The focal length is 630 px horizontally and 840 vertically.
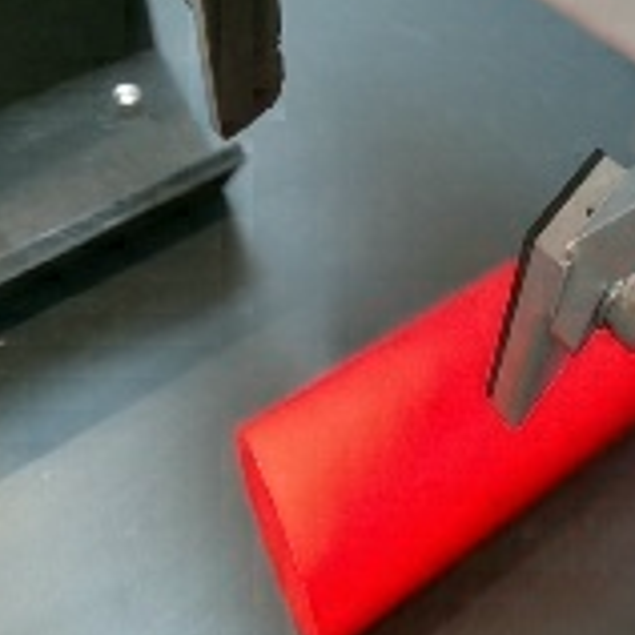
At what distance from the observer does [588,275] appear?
0.111 metres

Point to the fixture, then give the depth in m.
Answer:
(14, 138), 0.263 m

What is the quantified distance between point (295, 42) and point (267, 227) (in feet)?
0.296

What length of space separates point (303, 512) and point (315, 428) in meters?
0.017

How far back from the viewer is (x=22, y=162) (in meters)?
0.256

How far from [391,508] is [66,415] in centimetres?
12.0

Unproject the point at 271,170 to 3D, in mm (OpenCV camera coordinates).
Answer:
(-19, -46, 264)

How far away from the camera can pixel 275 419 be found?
0.516 feet

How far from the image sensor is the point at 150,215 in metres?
0.215

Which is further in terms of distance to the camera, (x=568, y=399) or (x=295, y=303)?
(x=295, y=303)

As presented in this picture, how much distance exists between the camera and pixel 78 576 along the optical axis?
0.610 feet

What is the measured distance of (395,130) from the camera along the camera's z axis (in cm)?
27.4

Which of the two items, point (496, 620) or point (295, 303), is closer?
point (496, 620)

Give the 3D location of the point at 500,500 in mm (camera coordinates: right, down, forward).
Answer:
(47, 35, 159)

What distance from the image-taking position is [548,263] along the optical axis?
11.6cm

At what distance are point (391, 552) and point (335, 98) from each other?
180mm

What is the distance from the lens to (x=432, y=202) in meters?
0.254

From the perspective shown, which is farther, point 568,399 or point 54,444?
point 54,444
